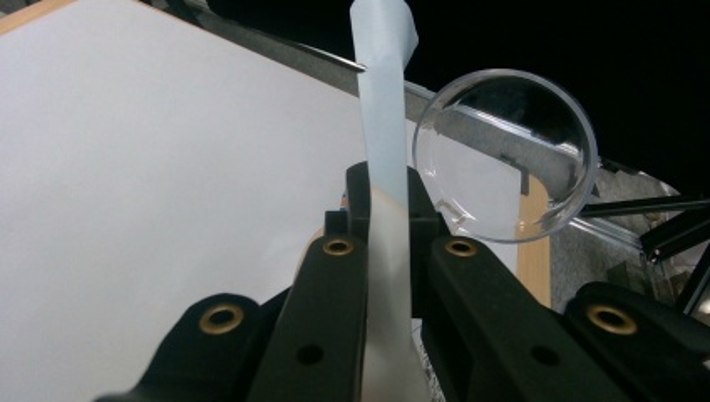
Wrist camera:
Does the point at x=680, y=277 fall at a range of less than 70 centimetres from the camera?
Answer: No.
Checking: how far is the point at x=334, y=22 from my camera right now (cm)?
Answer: Relative to the camera, the point at x=334, y=22 sits at a depth of 133 centimetres.
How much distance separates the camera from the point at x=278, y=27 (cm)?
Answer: The depth of the point at x=278, y=27 is 138 centimetres.
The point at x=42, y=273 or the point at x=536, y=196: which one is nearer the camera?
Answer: In this photo, of the point at x=42, y=273 and the point at x=536, y=196, the one closer to the camera is the point at x=42, y=273.
